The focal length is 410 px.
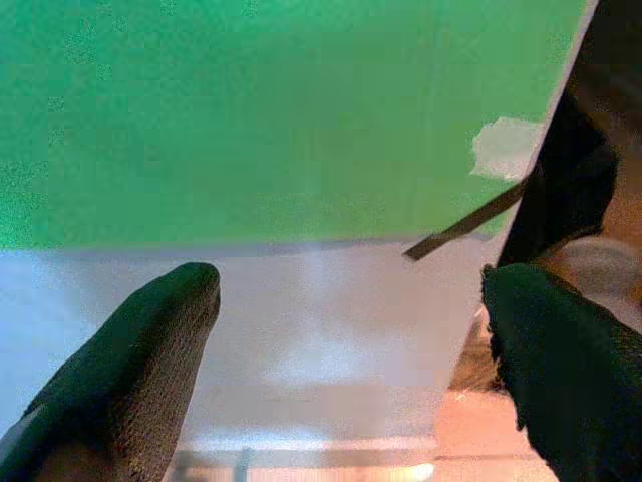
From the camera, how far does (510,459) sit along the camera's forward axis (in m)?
0.738

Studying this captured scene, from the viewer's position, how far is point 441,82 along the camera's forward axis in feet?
0.803

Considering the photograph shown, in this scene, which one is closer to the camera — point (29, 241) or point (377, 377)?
point (29, 241)

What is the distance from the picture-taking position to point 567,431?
70mm

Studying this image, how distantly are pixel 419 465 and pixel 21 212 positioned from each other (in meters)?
0.740

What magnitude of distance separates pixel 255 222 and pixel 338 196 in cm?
7.0

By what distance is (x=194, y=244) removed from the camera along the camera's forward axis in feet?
1.114

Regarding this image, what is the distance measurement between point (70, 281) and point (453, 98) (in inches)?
14.32

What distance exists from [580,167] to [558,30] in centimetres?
25.8

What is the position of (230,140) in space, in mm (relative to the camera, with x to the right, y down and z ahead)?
(-59, -66, 271)

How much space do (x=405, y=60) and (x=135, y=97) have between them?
6.54 inches

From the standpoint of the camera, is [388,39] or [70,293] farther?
[70,293]

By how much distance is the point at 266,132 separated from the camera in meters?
0.267

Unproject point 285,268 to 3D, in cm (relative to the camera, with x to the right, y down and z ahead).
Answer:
(-2.9, 2.8, 36.4)

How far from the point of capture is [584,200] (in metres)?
0.423

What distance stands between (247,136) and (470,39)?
14.7 cm

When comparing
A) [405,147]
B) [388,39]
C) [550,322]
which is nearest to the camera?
[550,322]

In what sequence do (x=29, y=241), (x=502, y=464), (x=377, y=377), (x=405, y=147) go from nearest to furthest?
(x=405, y=147) < (x=29, y=241) < (x=377, y=377) < (x=502, y=464)

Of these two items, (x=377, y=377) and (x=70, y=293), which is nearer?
(x=70, y=293)

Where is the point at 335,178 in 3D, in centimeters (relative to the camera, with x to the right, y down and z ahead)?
(1.3, -4.3, 29.4)

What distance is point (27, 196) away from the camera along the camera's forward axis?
30.5cm

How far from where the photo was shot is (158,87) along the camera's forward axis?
24.6 centimetres

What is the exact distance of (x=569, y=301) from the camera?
7.6 cm
